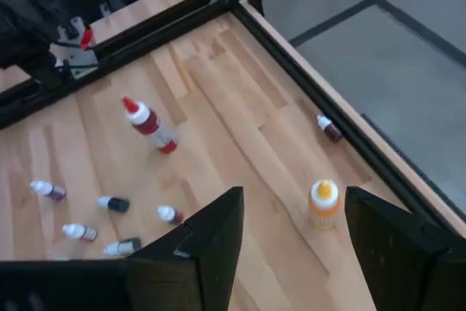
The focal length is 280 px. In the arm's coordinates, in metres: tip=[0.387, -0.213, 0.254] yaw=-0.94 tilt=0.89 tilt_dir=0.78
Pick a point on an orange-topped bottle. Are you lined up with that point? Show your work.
Orange-topped bottle: pixel (324, 203)
Going straight down, the gripper lands at: (323, 277)
Error right in the image ≈ 0.009 m
Error up in the image ≈ 0.057 m
Image right, in the arm's axes = (cos(yaw), sin(yaw)) = (cos(-0.94), sin(-0.94)) = (0.590, -0.808)
Image up, in the arm's axes = (-sin(yaw), cos(yaw)) = (0.808, 0.590)
Move = error right × image right + error up × image up = 0.009 × (0.590, -0.808) + 0.057 × (0.808, 0.590) = (0.051, 0.026) m
Target = tip + move = (0.387, -0.213) + (0.051, 0.026) = (0.438, -0.187) m
Distance to move = √(0.051² + 0.026²) = 0.057 m
Lined up (within 0.02 m)? 0.057 ≥ 0.02, so no
